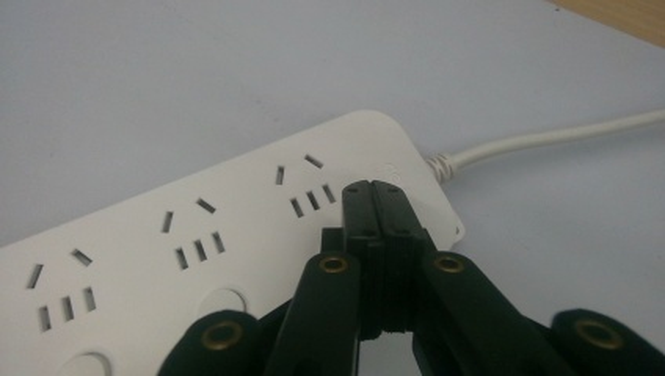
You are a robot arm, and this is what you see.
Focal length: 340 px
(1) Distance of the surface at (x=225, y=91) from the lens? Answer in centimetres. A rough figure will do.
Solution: ~18cm
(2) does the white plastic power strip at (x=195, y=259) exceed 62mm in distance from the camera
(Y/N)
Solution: Y
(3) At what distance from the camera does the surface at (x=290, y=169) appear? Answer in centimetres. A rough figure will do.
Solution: ~13cm
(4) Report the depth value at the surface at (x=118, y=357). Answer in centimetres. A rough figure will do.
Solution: ~10cm
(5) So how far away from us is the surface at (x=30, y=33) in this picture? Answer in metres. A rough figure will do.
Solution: ~0.18m
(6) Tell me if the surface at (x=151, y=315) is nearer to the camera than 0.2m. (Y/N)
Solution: Y
